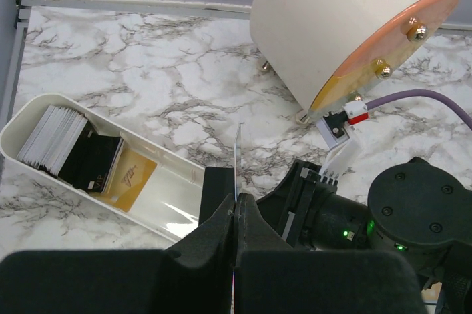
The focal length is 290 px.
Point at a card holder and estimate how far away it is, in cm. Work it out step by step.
Location: (163, 208)
Endpoints: (88, 199), (125, 129)
Span in the image = sqrt((125 - 88)**2 + (199 - 129)**2) = 79 px
Real span ~ 11.5 cm
Depth = focal length * real span / span in the image = 290 * 11.5 / 79 = 42.2 cm
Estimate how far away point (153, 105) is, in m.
0.483
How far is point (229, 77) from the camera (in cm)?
52.7
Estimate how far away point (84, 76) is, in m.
0.477
